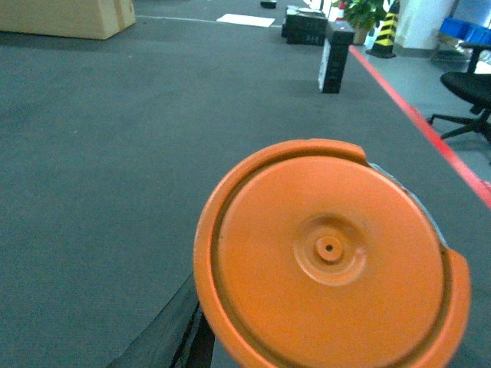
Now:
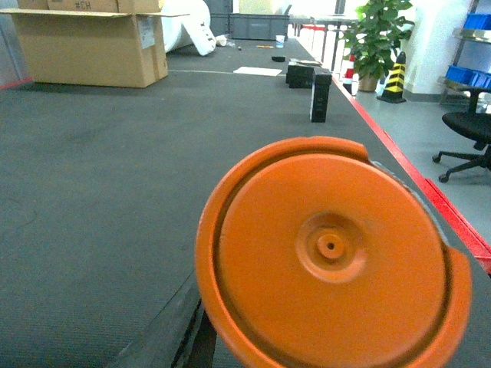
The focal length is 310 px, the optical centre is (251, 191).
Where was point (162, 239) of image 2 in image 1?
[135, 309]
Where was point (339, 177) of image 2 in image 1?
moved
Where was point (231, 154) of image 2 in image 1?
[226, 143]
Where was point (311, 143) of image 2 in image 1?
moved
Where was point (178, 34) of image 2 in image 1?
out of view
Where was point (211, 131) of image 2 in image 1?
[196, 106]
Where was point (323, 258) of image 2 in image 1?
moved
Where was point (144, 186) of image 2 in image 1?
[106, 202]
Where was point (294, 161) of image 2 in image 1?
moved
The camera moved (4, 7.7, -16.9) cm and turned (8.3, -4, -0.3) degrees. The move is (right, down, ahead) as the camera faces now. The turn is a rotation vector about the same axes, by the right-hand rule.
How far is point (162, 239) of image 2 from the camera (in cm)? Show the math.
Same point in image 1: (135, 309)
Lens distortion: small
Corrected for the turn = (135, 309) rotated by (-8.3, 4, 0.3) degrees = (151, 360)
Parallax in y = 360 - 239 = 121 px
Pixels from centre = 360 - 191 = 169 px
Depth = (focal length * move down - pixels from centre * move ahead) / parallax = (310 * 7.7 - 169 * (-16.9)) / 121 = (2387 - (-2856.1)) / 121 = 5243.1 / 121 = 43.3 cm
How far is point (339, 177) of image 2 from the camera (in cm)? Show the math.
Same point in image 1: it moved, so can't triangulate
Estimated depth ≈ 6.5 cm
